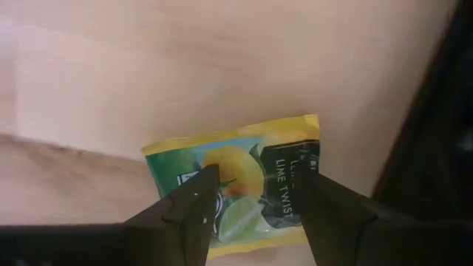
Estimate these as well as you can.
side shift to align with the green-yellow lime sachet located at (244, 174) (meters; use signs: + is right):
-0.006
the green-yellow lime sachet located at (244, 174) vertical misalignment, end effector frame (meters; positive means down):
-0.003
